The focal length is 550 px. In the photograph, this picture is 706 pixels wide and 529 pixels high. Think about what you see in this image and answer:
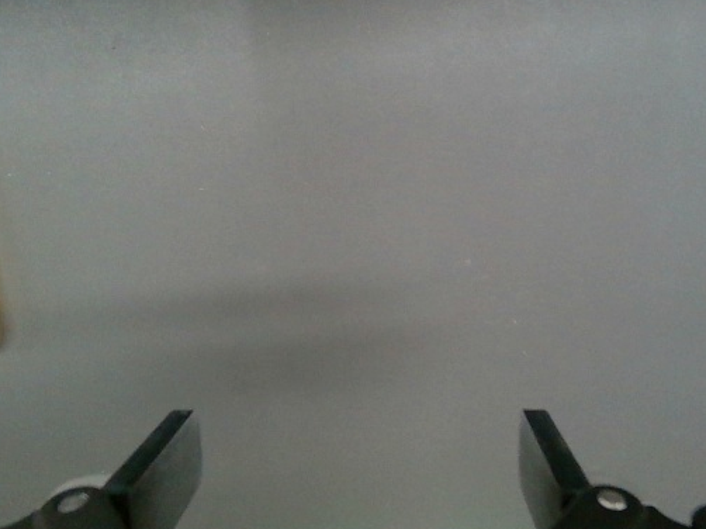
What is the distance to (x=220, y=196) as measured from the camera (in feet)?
1.88

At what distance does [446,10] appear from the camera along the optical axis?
1.660ft

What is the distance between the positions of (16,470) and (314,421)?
0.37 m

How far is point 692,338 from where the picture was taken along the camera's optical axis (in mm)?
572

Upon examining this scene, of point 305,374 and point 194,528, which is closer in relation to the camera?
point 305,374

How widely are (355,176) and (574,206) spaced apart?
22.8 cm

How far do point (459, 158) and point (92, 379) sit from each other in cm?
47.9

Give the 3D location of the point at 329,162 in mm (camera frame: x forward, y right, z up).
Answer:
(554, -23, 104)

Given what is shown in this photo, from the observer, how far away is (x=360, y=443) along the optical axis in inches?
25.06

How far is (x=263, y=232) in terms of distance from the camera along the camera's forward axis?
57.9cm

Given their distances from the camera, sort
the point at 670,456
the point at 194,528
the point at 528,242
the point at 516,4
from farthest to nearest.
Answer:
the point at 194,528
the point at 670,456
the point at 528,242
the point at 516,4

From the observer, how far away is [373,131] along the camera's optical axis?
0.54m

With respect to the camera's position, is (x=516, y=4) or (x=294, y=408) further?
(x=294, y=408)

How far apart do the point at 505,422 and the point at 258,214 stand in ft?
1.18

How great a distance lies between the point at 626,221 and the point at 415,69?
0.876 ft

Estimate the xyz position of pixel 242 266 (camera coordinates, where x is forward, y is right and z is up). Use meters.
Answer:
(0.591, -0.117, -0.002)

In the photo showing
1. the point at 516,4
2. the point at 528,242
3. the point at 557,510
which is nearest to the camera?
the point at 557,510

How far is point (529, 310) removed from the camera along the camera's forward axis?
578 mm

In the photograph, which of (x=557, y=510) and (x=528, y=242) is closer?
(x=557, y=510)

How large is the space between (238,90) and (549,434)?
1.611ft

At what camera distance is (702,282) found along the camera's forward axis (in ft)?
1.82

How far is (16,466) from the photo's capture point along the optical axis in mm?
680

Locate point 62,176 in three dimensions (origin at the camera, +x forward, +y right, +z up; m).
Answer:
(0.581, -0.304, 0.093)
